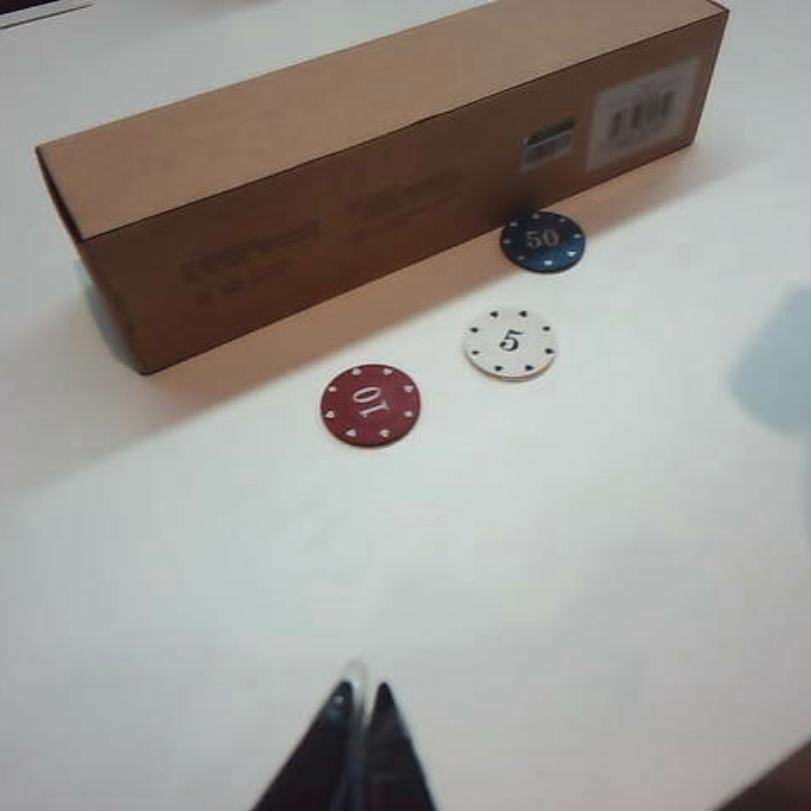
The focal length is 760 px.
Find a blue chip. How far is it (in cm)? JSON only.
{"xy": [543, 240], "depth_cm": 34.5}
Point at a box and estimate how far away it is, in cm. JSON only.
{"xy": [223, 210], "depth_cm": 27.1}
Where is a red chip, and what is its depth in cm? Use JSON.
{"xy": [370, 406], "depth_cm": 29.0}
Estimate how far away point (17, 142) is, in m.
0.395
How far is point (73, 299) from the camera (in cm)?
32.7
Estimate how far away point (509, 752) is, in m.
0.218
